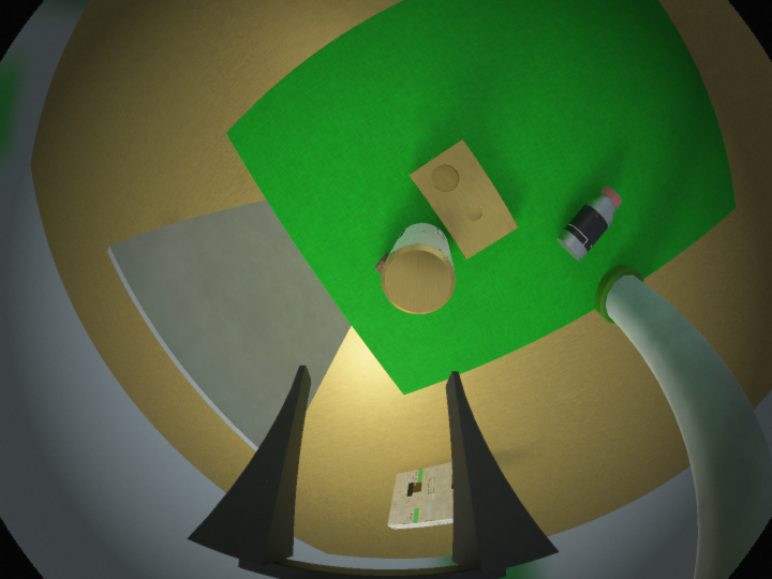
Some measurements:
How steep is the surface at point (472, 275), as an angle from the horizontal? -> Around 0 deg
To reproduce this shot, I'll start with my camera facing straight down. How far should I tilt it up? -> Around 25 deg
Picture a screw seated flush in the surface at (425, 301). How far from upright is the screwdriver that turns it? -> Around 0 deg
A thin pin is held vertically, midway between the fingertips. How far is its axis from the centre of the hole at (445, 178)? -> Around 3.6 inches
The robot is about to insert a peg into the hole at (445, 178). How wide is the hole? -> Around 1.2 inches
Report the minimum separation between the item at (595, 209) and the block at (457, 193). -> Around 2.2 inches
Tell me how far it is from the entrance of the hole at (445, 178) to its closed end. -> Around 0.5 inches
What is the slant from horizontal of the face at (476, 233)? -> Around 0 deg
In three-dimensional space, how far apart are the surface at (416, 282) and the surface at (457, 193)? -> Around 5.1 inches
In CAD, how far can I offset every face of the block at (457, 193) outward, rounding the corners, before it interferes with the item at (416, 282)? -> Around 0.3 inches
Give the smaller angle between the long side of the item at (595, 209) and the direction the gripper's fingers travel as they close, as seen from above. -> Around 56 deg
